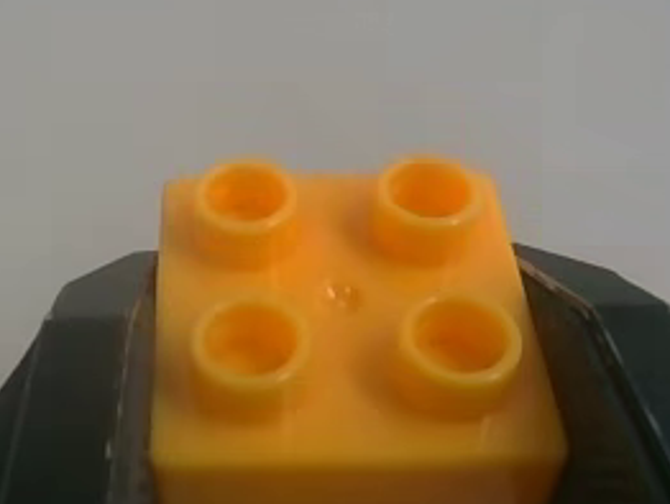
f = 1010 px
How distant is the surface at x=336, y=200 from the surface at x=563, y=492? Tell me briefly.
0.03 m or so.
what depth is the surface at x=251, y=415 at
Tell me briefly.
Around 0.08 m.
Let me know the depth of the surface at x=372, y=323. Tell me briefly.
Maybe 0.08 m.
